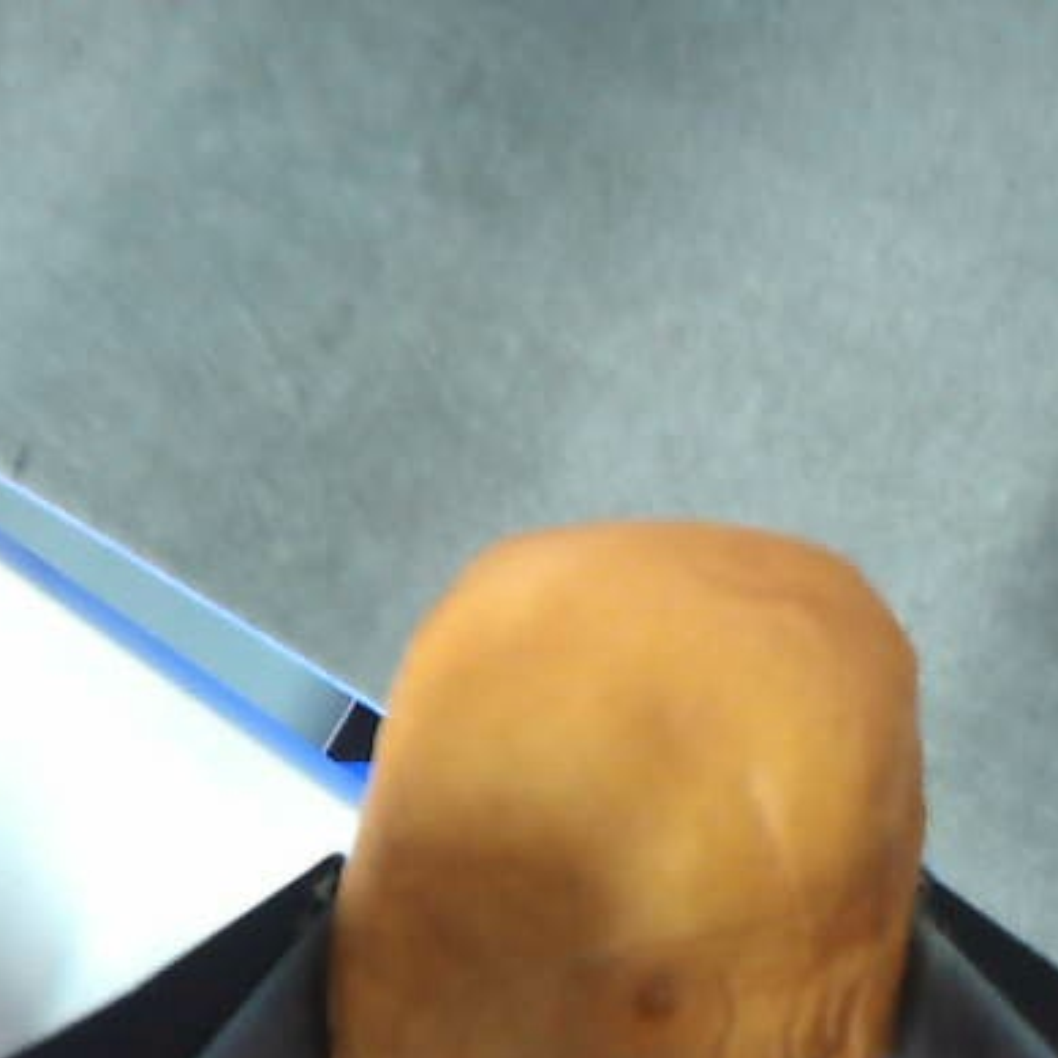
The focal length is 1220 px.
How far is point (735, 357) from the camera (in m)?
0.312
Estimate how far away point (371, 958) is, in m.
0.105
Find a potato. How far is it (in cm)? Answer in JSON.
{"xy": [624, 923], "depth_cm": 9.5}
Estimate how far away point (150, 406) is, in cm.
35.2
